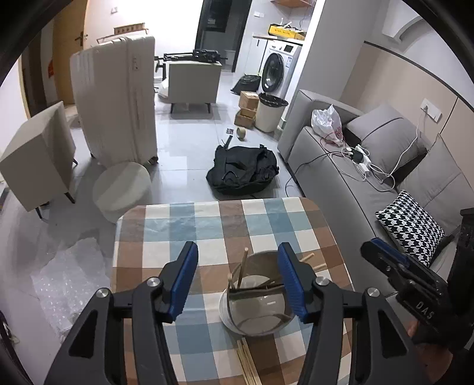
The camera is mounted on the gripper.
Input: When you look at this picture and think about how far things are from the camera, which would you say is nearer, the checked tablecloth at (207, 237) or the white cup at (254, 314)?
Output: The white cup.
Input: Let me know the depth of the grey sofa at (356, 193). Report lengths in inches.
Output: ~25.7 inches.
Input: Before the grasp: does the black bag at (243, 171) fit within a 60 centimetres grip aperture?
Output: Yes.
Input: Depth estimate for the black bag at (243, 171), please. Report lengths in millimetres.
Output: ~968 millimetres.
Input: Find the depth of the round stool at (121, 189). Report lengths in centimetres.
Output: ~63.8 centimetres.
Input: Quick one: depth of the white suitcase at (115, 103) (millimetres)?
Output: ~540 millimetres.
